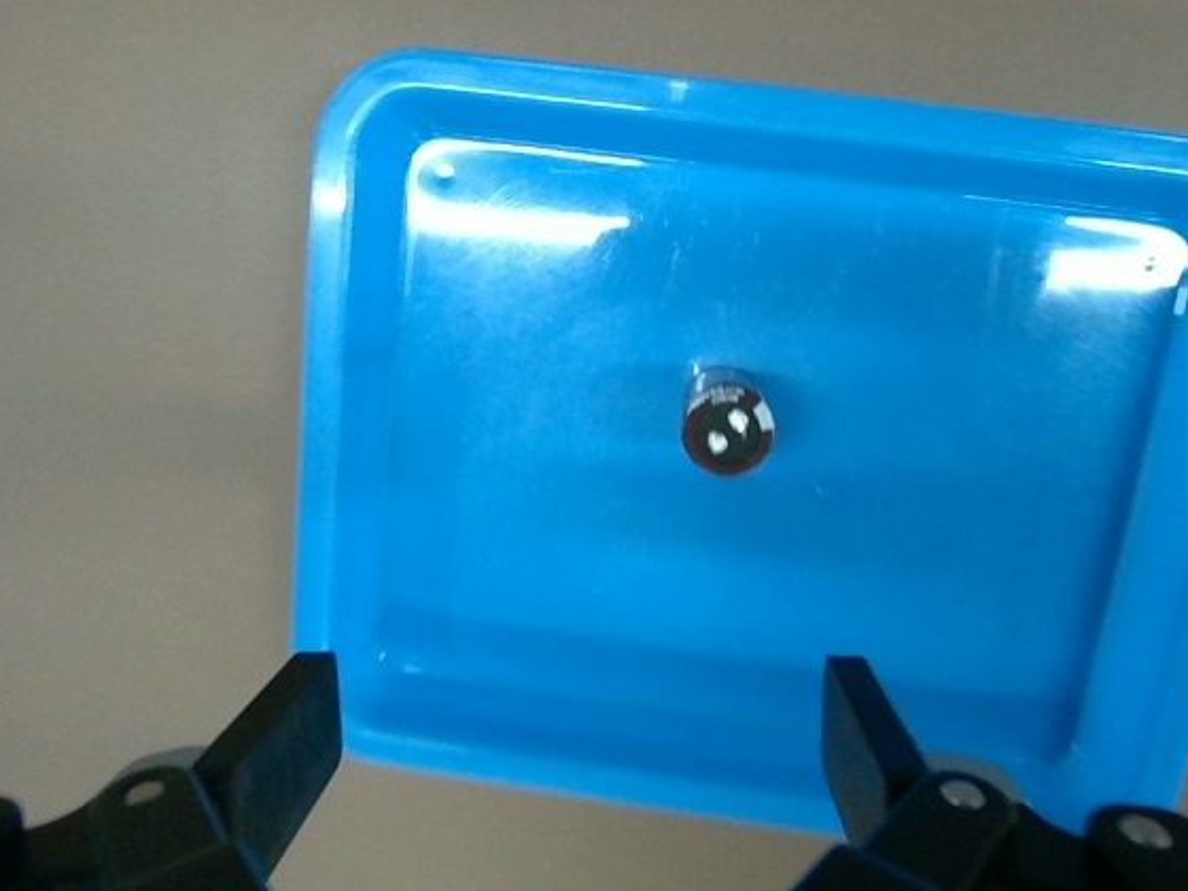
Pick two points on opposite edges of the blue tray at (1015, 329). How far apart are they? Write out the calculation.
Actual size ≈ 26.1 cm
Edges: (740, 818), (825, 96)
Size in pixels = √((825 − 740)² + (818 − 96)²) = 727 px
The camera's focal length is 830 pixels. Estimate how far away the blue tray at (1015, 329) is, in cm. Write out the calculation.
Depth = focal length × actual size ÷ size in pixels = 830 × 26.1 ÷ 727 = 29.8 cm
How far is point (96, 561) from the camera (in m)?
0.34
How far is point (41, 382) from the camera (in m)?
0.33
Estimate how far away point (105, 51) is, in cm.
30.1
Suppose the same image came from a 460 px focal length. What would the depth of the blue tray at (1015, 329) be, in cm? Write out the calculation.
Depth = focal length × actual size ÷ size in pixels = 460 × 26.1 ÷ 727 = 16.5 cm
